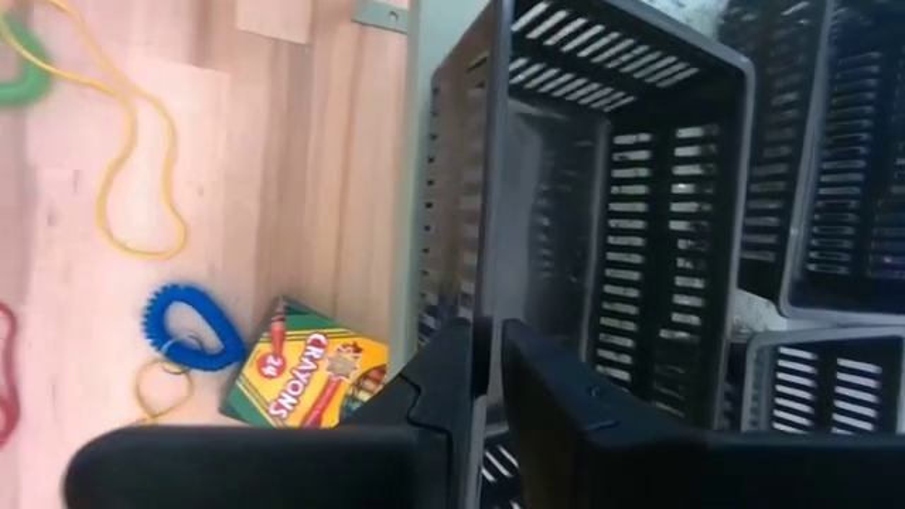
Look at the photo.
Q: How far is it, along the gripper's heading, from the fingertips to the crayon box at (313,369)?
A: Close to 138 millimeters.
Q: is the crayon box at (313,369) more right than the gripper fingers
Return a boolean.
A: False
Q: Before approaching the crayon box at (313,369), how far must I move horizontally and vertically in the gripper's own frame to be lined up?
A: Move 92 millimeters left and 104 millimeters down.
